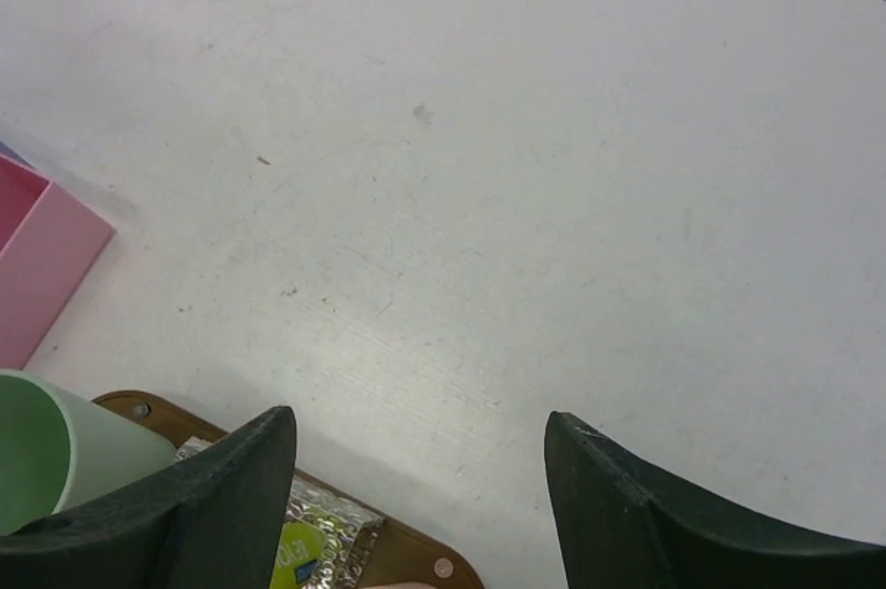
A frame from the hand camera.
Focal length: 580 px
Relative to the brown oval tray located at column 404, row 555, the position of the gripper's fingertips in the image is higher.
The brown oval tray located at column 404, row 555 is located 22 cm from the end effector's fingertips.
